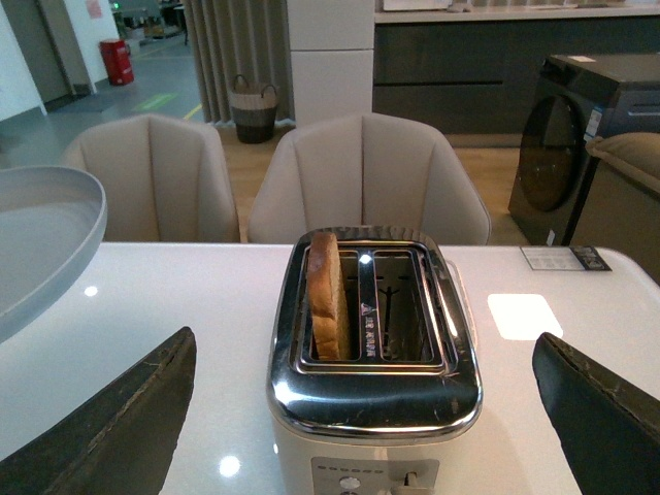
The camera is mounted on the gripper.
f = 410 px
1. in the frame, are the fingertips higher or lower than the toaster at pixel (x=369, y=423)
higher
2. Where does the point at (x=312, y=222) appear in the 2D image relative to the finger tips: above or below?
above
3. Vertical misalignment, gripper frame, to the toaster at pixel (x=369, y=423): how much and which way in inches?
down 6.0 inches
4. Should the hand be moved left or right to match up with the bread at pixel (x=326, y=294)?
left
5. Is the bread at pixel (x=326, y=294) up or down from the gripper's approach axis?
down
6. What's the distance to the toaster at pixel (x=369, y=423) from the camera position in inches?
10.1 inches
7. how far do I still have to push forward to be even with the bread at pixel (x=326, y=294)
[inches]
7.1 inches
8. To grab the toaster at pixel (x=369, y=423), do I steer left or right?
right
